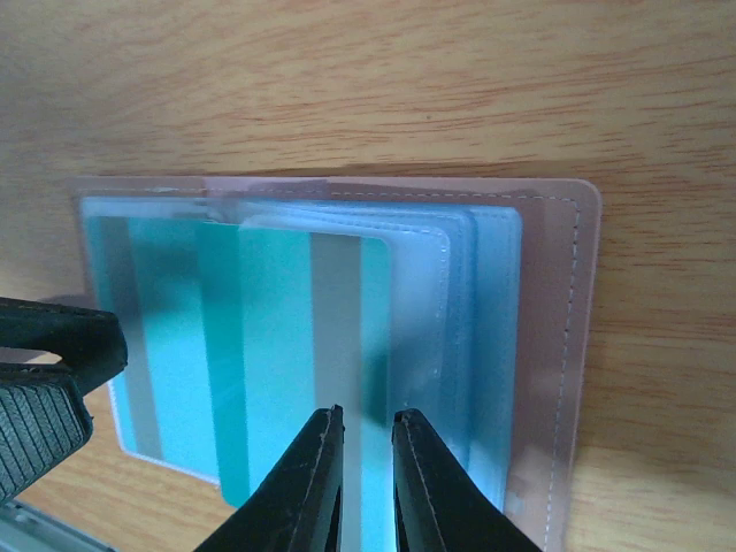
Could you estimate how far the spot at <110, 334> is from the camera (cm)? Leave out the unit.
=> 11.7
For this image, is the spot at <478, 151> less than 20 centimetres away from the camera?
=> Yes
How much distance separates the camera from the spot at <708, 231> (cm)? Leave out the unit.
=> 8.0
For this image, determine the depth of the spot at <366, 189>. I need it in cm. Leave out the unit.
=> 10.7
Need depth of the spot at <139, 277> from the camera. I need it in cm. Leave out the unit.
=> 14.1
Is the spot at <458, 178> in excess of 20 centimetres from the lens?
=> No
